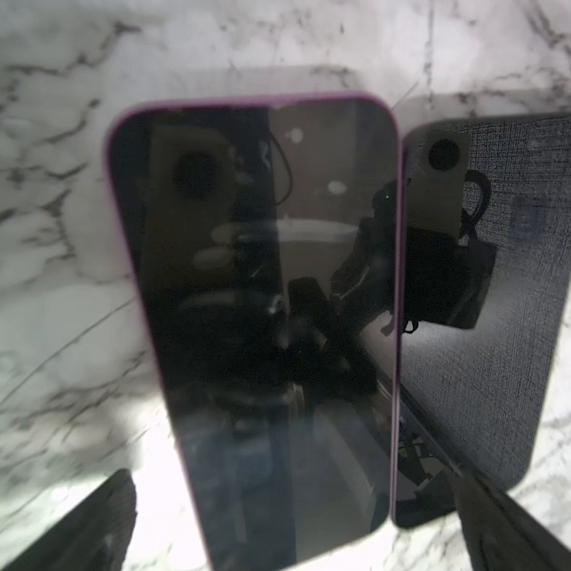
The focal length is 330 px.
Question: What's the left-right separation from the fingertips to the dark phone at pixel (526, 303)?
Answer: 0.086 m to the right to line up with the dark phone at pixel (526, 303).

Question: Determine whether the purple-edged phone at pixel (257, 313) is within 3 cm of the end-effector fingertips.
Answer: No.

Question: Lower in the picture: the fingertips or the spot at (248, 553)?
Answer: The spot at (248, 553) is lower in the picture.

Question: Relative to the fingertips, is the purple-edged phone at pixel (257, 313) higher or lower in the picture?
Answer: The purple-edged phone at pixel (257, 313) is higher in the picture.

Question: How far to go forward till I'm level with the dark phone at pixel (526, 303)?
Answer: Roughly 0.045 m ahead of the tips.

